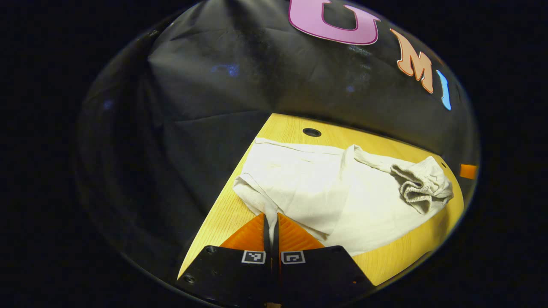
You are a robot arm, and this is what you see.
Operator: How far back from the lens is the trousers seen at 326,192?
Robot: About 17.3 cm.
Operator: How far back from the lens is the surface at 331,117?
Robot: About 41.4 cm.
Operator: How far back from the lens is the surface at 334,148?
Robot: About 27.2 cm.
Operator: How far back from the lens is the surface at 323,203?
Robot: About 15.7 cm.
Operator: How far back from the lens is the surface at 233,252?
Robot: About 6.2 cm.
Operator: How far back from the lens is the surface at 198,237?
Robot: About 11.6 cm.
